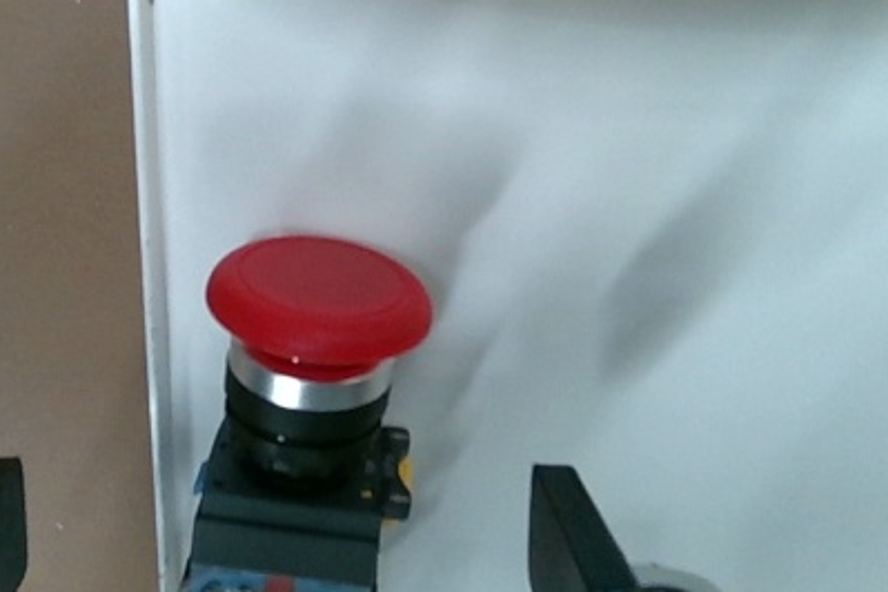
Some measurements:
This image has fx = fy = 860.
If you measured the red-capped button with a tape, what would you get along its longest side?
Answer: 0.042m.
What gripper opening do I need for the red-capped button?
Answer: 0.029m.
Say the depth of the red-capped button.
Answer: 0.159m.
